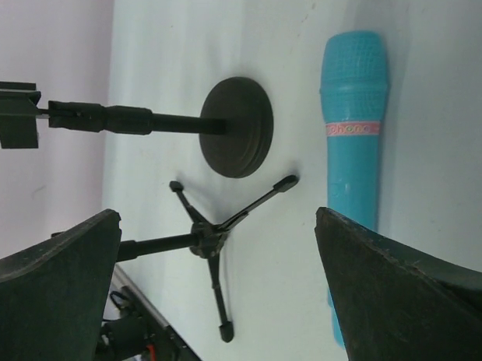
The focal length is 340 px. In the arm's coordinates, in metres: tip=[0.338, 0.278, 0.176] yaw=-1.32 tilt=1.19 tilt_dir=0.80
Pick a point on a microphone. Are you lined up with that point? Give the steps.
Microphone: pixel (354, 68)
Spot straight below the gripper: (382, 205)
Error right in the picture ~ -0.001 m
Error up in the picture ~ 0.092 m
Picture right, in the arm's axes = (cos(yaw), sin(yaw)) = (cos(-1.32), sin(-1.32)) = (0.248, -0.969)
Picture up, in the arm's axes = (-sin(yaw), cos(yaw)) = (0.969, 0.248)
Move = error right * picture right + error up * picture up = -0.001 * (0.248, -0.969) + 0.092 * (0.969, 0.248) = (0.089, 0.024) m
New position = tip + move = (0.338, 0.278) + (0.089, 0.024) = (0.427, 0.302) m
Length of the move = sqrt(0.089**2 + 0.024**2) = 0.092 m
Lined up (within 0.02 m)? 0.092 >= 0.02, so no
